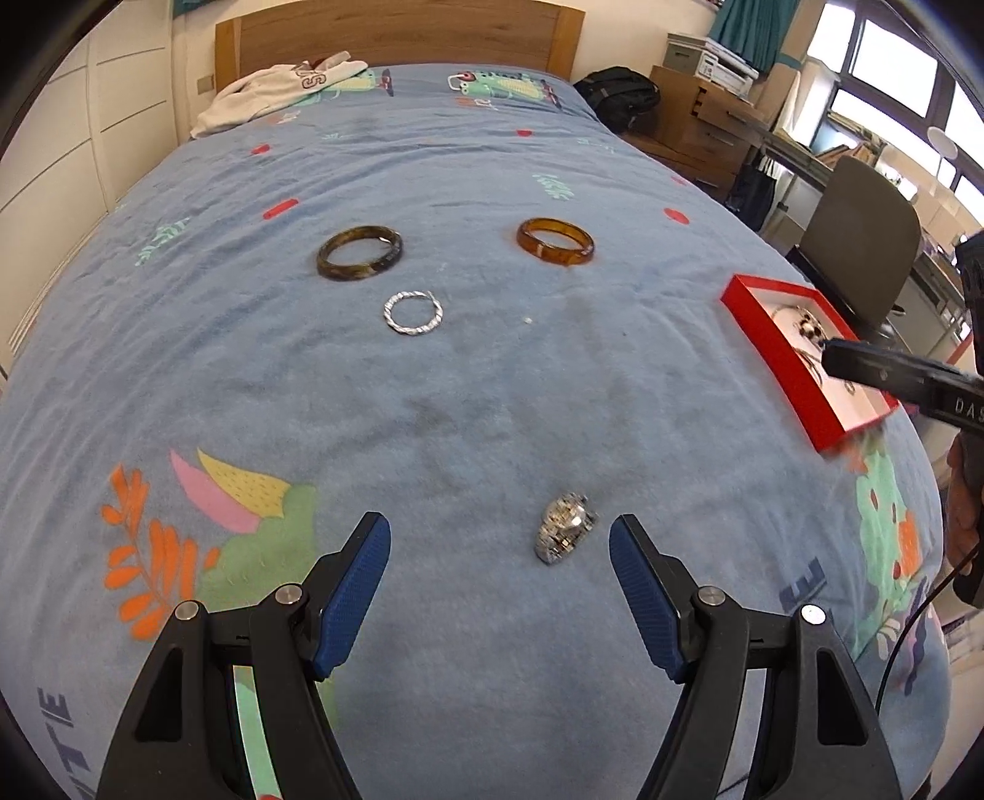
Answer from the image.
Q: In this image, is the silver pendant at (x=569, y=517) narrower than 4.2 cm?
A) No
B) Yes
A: B
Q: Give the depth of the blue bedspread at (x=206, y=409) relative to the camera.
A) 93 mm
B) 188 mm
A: B
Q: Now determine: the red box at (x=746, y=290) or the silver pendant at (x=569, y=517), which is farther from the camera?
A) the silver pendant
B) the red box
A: B
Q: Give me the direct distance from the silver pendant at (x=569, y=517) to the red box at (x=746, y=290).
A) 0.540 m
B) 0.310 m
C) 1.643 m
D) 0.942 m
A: B
